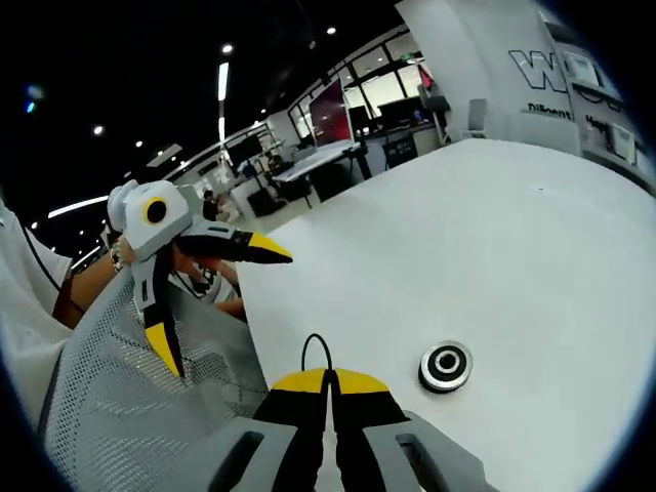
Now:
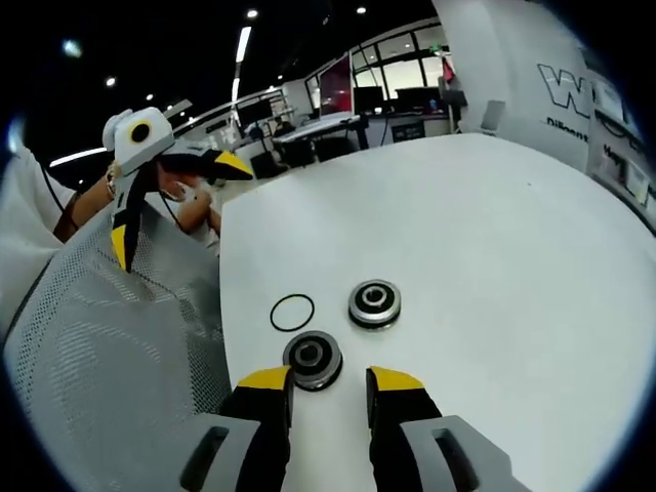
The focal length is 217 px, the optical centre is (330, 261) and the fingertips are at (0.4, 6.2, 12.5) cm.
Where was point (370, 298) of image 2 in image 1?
[443, 365]
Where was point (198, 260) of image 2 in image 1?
[224, 328]
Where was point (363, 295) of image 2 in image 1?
[436, 363]
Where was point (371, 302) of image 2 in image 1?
[445, 370]
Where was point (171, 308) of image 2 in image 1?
[209, 392]
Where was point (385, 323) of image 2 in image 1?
[458, 387]
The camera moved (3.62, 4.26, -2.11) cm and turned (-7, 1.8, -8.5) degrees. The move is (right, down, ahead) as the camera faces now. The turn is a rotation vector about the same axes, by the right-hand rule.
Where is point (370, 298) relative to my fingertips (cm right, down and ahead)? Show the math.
In image 1: (443, 365)
Lens distortion: too large to triangulate
Estimated depth ≈ 16.6 cm
Right of the camera = (x - centre x) * depth / focal length = (370 - 330) * 16.6 / 217 = 3.1 cm
Down from the camera = (y - centre y) * depth / focal length = (298 - 261) * 16.6 / 217 = 2.8 cm
Offset = (right, down, depth) - fingertips = (3.1, 2.8, 16.6) - (0.4, 6.2, 12.5) = (2.7, -3.4, 4.1) cm
Would the fingertips close on that exact spot? no
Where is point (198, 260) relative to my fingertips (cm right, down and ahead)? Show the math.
In image 1: (224, 328)
Lens distortion: too large to triangulate
Estimated depth ≈ 27.4 cm
Right of the camera ≈ -19.2 cm
Down from the camera ≈ -0.1 cm
Offset = (right, down, depth) - fingertips = (-19.2, -0.1, 27.4) - (0.4, 6.2, 12.5) = (-19.6, -6.3, 14.9) cm
Would the fingertips close on that exact spot? no
